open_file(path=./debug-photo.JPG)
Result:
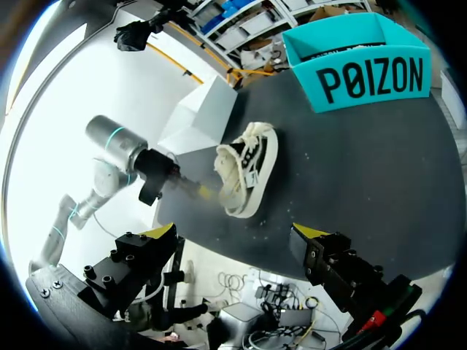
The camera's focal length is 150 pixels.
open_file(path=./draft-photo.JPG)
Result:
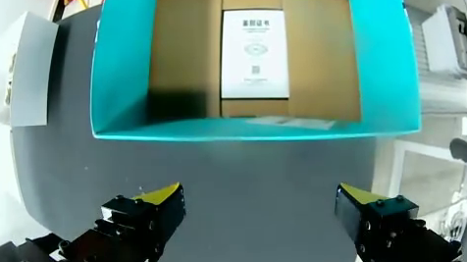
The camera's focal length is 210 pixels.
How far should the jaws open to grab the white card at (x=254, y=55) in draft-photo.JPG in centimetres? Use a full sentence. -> The width across the white card at (x=254, y=55) in draft-photo.JPG works out to 11.2 cm.
